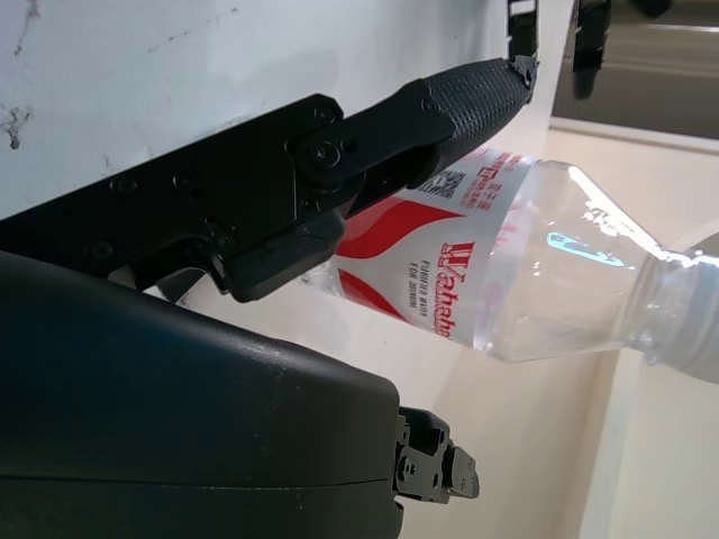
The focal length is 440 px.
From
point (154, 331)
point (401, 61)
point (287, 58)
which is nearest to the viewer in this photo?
point (154, 331)

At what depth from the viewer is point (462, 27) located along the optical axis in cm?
31.3

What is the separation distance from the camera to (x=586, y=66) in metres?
0.374

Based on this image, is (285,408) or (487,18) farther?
(487,18)

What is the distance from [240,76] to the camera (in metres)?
0.165

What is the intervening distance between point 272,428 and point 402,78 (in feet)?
0.818

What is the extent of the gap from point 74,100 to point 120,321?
0.319 ft

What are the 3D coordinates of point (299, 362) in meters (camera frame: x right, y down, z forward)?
(-0.011, 0.015, 0.072)

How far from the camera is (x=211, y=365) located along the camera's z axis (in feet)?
0.197

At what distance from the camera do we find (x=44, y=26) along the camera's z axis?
0.107 meters

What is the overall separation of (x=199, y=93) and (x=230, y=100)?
1.5 cm

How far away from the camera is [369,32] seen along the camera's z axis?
224 mm

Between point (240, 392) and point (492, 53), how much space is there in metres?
0.401

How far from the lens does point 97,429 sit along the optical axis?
1.98 inches

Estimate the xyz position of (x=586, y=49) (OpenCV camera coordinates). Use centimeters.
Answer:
(18.1, -18.3, 36.3)

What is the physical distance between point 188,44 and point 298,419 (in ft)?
0.423

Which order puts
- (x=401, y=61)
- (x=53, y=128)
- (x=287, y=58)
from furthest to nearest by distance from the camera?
(x=401, y=61)
(x=287, y=58)
(x=53, y=128)

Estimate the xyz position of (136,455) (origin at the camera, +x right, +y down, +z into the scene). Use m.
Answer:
(-0.028, 0.022, 0.053)

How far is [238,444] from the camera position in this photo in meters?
0.062

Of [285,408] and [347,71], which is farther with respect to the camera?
[347,71]

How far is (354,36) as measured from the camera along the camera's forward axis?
215mm

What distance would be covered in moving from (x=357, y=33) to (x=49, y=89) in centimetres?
14.7
